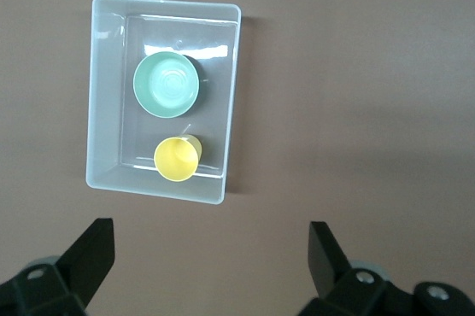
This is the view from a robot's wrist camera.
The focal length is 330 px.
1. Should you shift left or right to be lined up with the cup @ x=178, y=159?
The answer is left.
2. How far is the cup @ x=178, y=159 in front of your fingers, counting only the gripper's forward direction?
Approximately 41.3 cm.
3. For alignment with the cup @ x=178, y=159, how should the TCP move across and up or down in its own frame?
The gripper should go 8.7 cm to the left and 5.2 cm down.
